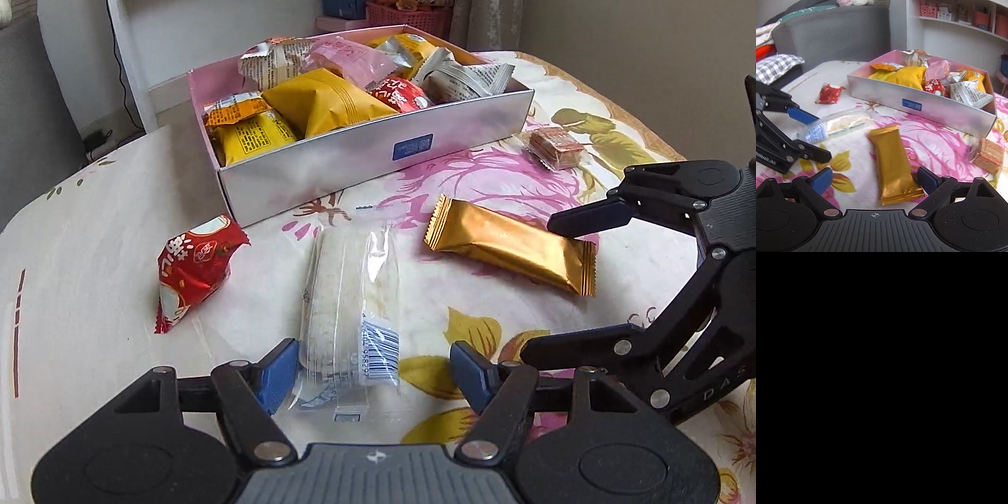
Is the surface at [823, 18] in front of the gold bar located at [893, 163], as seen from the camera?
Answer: No
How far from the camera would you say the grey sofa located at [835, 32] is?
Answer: 56.5 cm
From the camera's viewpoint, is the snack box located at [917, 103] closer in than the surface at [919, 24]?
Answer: Yes
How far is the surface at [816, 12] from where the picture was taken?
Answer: 44.0 cm
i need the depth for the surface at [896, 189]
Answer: 13.7 cm
